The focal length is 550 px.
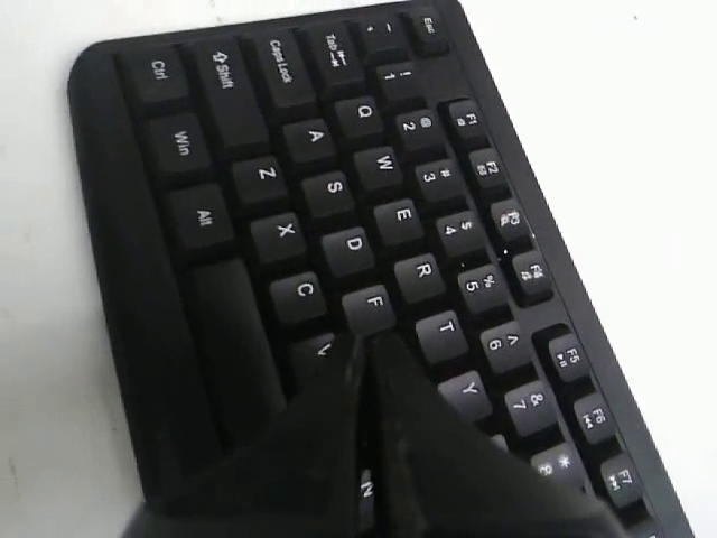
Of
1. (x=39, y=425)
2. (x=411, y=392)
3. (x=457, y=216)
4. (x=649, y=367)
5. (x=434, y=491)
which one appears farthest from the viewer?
(x=649, y=367)

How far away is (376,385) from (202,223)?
8.8cm

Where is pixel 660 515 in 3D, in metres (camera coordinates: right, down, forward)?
(0.092, 0.082, 0.170)

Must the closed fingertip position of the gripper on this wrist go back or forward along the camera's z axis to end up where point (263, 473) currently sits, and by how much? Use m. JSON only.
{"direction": "back", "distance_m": 0.057}

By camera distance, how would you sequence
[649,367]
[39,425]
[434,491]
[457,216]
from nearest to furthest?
[434,491], [39,425], [457,216], [649,367]

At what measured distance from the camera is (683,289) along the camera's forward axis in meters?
0.226

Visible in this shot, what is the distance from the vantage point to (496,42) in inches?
9.29

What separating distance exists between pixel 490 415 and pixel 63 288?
0.427 ft

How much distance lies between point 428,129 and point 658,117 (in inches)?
5.05

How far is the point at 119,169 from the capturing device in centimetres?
16.3

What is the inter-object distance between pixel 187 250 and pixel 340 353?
2.84 inches

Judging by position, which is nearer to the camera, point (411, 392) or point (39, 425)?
point (411, 392)

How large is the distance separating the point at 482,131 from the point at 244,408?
120 millimetres

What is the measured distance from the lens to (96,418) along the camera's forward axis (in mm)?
154

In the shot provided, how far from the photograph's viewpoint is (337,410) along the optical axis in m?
0.082

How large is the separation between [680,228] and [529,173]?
86 mm

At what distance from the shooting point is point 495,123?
199 millimetres

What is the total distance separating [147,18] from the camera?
0.632 ft

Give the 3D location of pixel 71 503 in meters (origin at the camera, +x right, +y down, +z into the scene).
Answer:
(-0.076, 0.068, 0.147)

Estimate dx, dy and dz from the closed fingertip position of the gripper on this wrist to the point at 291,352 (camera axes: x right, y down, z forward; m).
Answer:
(-0.020, -0.004, 0.035)

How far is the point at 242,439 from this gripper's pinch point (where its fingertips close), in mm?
45

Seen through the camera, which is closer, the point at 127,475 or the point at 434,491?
the point at 434,491

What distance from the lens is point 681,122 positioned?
0.831ft

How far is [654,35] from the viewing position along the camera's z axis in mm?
266

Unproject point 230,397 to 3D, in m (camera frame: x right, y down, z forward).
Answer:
(-0.034, 0.041, 0.149)

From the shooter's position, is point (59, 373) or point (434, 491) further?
point (59, 373)

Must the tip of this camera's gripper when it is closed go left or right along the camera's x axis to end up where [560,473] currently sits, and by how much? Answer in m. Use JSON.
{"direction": "right", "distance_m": 0.058}
